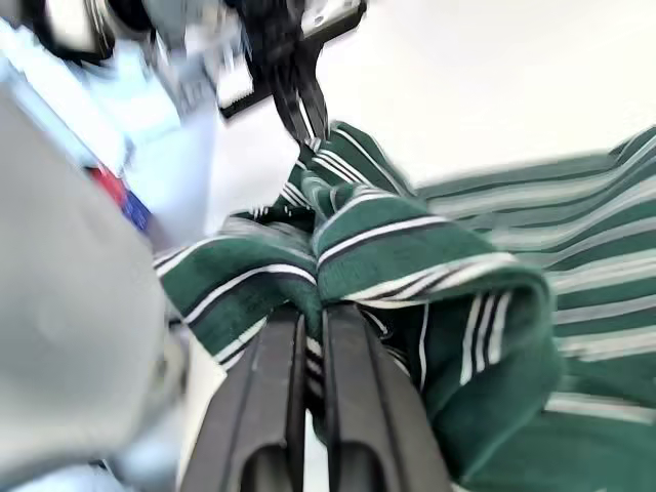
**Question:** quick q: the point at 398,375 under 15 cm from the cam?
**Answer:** Yes

